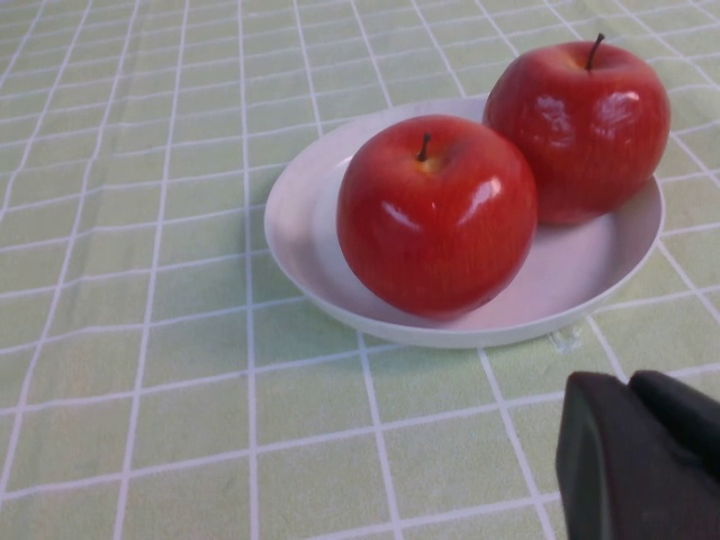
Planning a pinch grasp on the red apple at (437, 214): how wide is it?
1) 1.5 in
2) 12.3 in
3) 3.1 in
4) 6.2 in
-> 3
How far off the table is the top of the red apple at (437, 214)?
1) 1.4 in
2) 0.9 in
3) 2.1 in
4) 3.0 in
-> 4
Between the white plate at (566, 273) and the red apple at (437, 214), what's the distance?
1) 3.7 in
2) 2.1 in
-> 1
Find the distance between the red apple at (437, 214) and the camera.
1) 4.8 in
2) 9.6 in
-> 2
